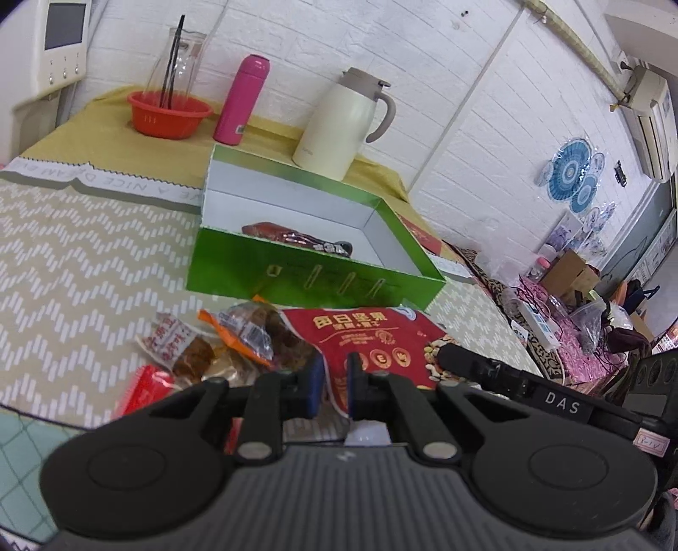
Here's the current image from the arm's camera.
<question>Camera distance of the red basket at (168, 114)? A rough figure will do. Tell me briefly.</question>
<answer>42 cm from the camera.</answer>
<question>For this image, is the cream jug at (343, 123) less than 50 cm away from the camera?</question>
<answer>No.</answer>
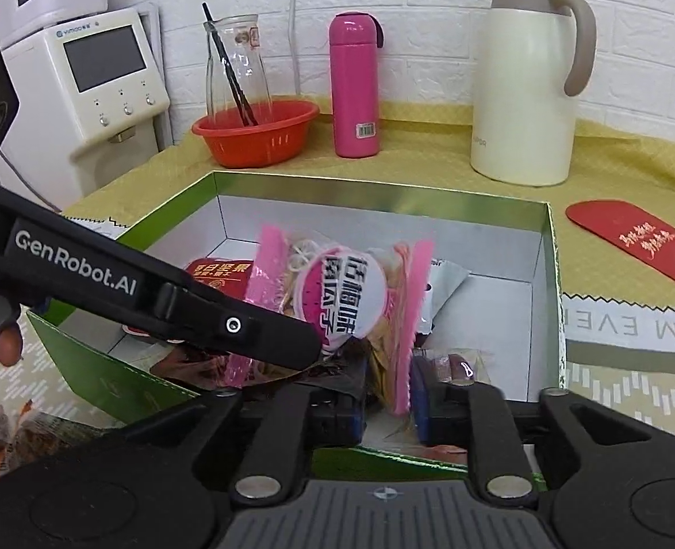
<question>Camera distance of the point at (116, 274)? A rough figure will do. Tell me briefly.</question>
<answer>10 cm from the camera.</answer>
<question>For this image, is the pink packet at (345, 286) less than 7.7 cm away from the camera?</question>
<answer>No.</answer>
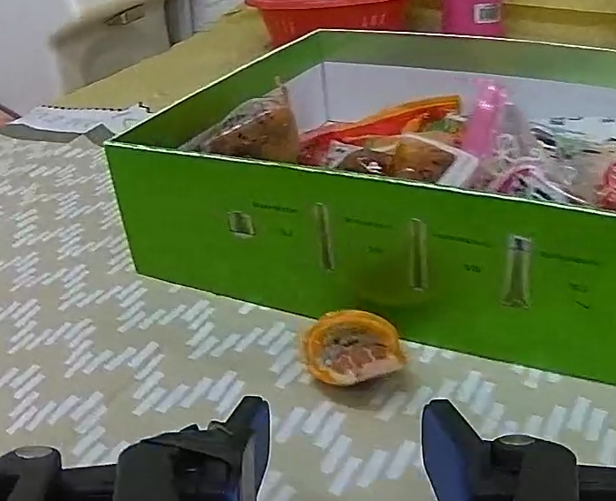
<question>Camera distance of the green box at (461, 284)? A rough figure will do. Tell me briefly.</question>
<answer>23 cm from the camera.</answer>
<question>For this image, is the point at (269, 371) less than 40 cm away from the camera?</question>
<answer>Yes.</answer>
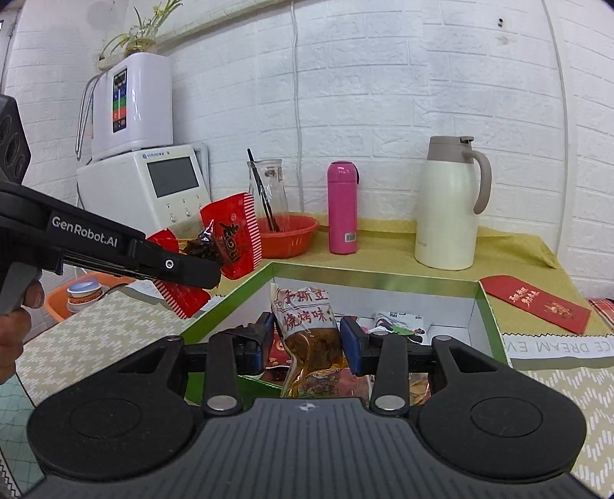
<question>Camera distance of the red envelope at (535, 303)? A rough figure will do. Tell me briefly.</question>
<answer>35 cm from the camera.</answer>
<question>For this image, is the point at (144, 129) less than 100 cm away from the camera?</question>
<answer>Yes.</answer>
